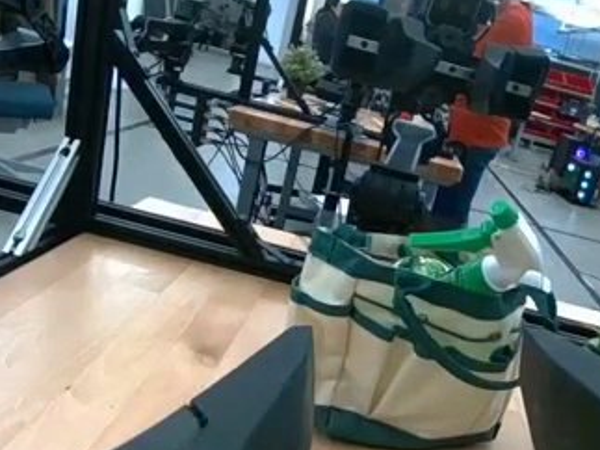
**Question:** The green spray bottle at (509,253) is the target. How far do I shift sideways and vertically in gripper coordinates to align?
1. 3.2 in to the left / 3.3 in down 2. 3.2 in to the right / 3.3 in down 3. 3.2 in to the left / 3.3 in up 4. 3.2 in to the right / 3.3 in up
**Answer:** 2.

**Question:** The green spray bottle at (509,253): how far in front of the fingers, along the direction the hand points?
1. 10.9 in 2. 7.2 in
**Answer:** 1.

